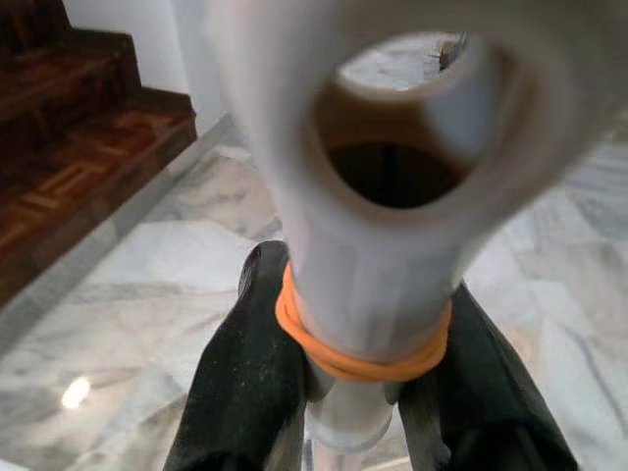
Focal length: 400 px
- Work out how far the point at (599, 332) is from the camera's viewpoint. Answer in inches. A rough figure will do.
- about 39 inches
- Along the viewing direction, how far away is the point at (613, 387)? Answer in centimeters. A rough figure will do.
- about 88 centimeters
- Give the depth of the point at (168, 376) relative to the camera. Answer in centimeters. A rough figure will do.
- about 87 centimeters
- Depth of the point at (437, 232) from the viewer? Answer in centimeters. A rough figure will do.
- about 6 centimeters
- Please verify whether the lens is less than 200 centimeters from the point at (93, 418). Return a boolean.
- true
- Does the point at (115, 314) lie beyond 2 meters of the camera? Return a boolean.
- false
